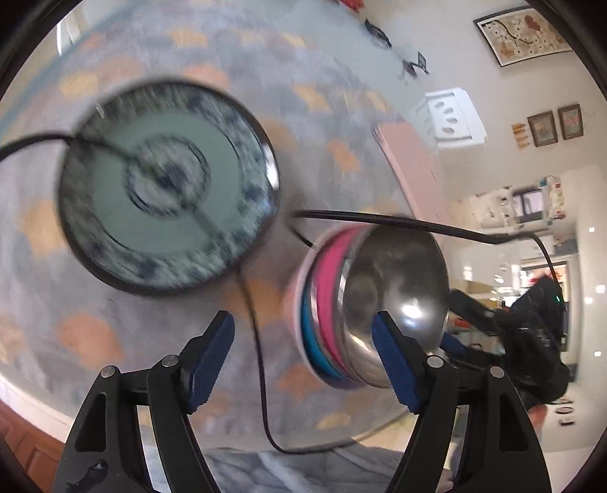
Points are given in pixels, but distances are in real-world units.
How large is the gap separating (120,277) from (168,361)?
8.0cm

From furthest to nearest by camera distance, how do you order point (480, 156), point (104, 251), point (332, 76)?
point (480, 156) > point (332, 76) > point (104, 251)

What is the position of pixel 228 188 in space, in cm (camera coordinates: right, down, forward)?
(-5.7, -5.0, 17.1)

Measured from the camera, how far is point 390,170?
336 millimetres

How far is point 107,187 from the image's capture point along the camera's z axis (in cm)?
12.1

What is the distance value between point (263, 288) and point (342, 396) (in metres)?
0.158

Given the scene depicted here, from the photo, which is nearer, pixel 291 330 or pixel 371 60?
pixel 291 330

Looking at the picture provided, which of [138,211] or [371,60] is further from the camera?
[371,60]

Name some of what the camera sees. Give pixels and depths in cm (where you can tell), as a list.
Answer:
- worktop (113, 341): 11.6 cm
- plate (166, 189): 14.5 cm
- bowls (364, 303)
- black cable (258, 349)

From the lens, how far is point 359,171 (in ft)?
0.945

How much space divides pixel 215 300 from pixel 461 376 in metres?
0.163

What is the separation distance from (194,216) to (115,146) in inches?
3.55

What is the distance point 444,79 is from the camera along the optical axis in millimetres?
645

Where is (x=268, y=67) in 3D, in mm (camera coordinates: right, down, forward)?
(-42, -237, 227)

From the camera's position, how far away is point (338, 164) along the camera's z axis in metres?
0.266

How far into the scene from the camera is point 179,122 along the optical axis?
0.149 metres

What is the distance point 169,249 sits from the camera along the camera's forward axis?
0.460ft

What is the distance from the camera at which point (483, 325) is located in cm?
13.0
